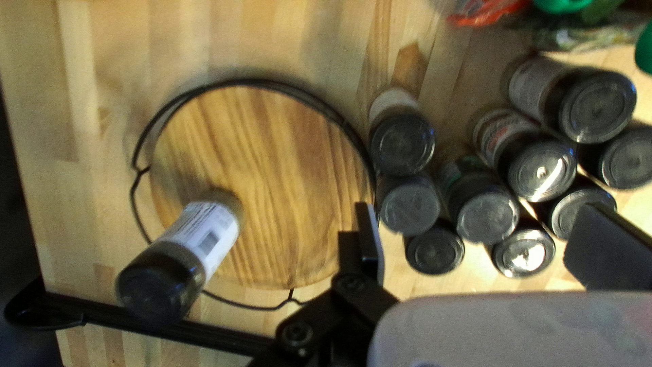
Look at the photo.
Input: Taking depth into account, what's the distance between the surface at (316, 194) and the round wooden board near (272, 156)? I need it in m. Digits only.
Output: 0.06
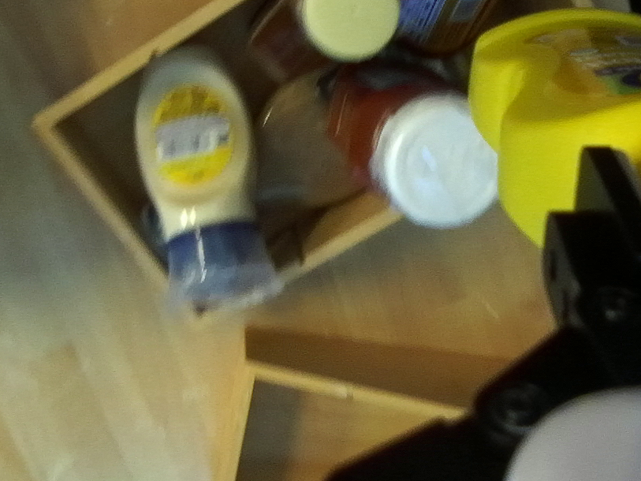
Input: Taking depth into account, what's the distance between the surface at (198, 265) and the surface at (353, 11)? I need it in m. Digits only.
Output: 0.18
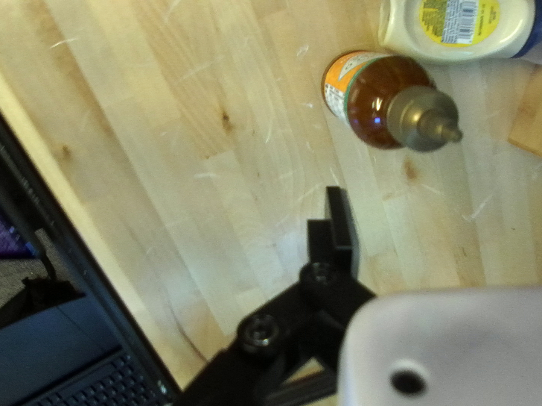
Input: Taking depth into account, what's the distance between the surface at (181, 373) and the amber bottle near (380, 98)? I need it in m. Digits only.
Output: 0.37
